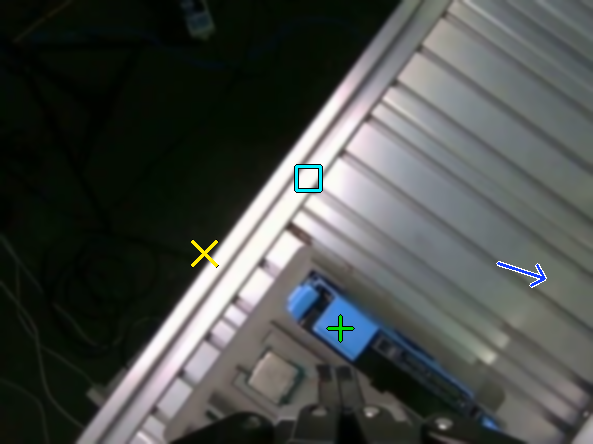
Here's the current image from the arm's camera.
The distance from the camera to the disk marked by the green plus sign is two hundred one millimetres.
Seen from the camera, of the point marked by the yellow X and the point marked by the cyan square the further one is the point marked by the yellow X.
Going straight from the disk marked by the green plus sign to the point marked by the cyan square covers one hundred eighty-eight millimetres.
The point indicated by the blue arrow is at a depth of three hundred fifty-four millimetres.
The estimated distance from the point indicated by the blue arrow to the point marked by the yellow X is nine hundred sixty-three millimetres.
